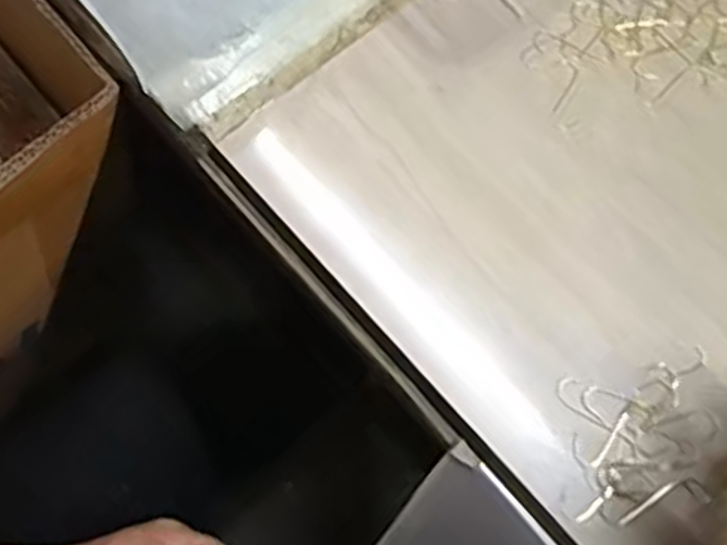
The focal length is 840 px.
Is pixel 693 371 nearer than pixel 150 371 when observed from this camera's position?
Yes

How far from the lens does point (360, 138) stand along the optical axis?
0.437m

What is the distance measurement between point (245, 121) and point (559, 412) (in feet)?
0.662

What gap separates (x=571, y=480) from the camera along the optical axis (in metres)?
0.404

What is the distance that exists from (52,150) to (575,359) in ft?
0.908

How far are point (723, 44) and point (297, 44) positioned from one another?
9.18 inches

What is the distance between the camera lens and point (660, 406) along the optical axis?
0.421m

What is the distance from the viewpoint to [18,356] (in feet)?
2.161

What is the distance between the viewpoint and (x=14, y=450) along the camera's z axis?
2.137 feet

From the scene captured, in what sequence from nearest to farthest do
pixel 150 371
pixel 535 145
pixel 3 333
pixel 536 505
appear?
pixel 536 505, pixel 535 145, pixel 3 333, pixel 150 371

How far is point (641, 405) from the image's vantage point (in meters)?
0.419

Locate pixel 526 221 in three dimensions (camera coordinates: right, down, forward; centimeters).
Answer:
(7.7, -2.7, 43.3)

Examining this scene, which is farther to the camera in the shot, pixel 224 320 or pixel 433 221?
pixel 224 320

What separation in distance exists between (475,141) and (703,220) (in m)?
0.115

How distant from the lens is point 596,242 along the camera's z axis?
0.436 meters

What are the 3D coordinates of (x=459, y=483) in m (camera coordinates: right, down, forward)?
(0.040, 0.093, 0.410)

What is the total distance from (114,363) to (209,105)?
0.343m

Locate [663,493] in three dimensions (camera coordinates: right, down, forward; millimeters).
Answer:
(125, 93, 408)

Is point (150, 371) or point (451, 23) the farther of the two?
point (150, 371)

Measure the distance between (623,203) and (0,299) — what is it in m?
0.384

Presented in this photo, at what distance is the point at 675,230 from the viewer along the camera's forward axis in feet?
1.463

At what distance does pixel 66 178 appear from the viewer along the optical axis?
45.4cm

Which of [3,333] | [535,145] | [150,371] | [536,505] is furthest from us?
[150,371]
